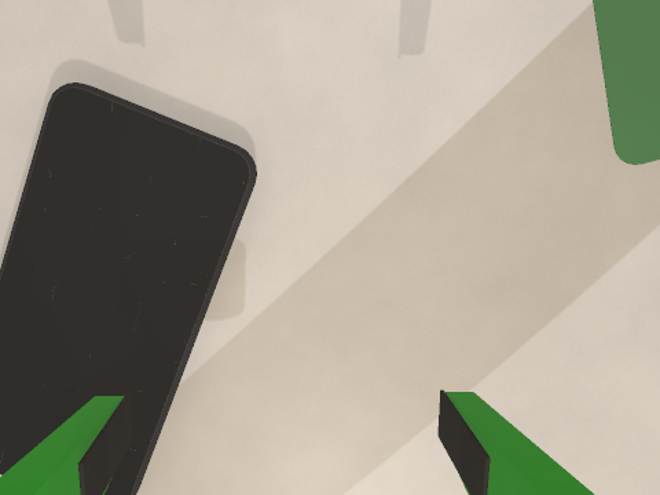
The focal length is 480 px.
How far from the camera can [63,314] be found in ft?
0.546

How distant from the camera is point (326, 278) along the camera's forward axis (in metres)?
0.179

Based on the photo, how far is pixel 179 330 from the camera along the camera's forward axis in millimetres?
170

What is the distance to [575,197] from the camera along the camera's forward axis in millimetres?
178

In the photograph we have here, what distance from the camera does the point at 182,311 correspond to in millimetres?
169

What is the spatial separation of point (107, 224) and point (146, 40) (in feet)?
0.209

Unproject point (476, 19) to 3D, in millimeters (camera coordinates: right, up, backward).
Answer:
(49, 76, -165)

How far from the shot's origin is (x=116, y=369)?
172mm

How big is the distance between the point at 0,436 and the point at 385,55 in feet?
0.650

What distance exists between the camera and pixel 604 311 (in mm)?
188

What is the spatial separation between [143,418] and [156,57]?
13.0cm

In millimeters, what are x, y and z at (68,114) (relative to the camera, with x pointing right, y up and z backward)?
(-87, 44, -154)

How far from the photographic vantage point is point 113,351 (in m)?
0.170

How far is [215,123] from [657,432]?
0.209 meters
